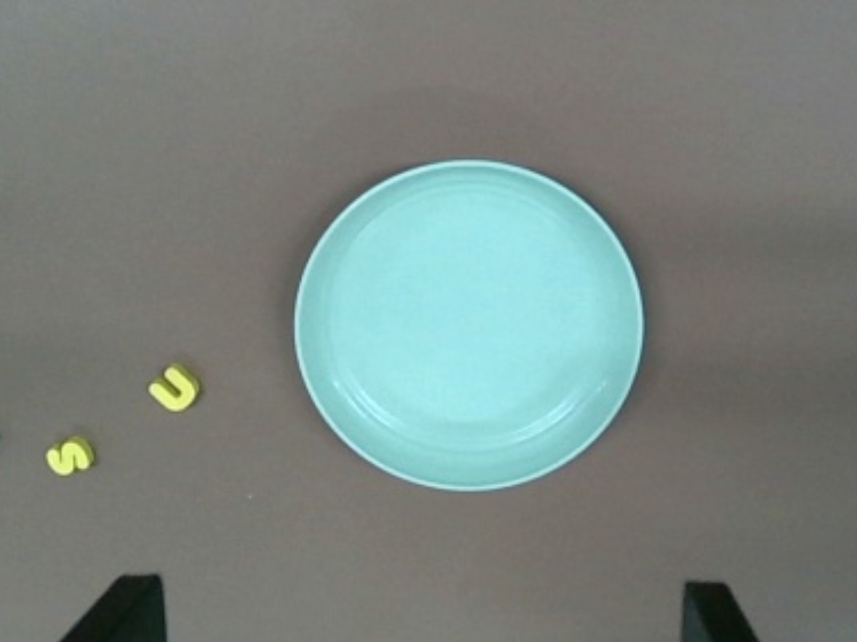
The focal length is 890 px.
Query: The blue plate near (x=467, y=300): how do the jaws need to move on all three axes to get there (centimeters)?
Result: 0.1 cm to the right, 0.6 cm up, 35.9 cm forward
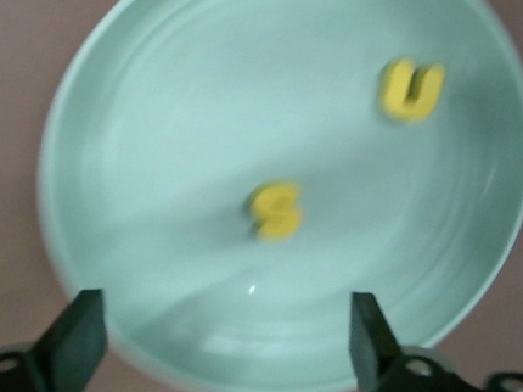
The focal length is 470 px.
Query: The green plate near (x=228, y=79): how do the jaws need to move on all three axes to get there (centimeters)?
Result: 0.3 cm to the left, 7.9 cm up, 3.9 cm forward
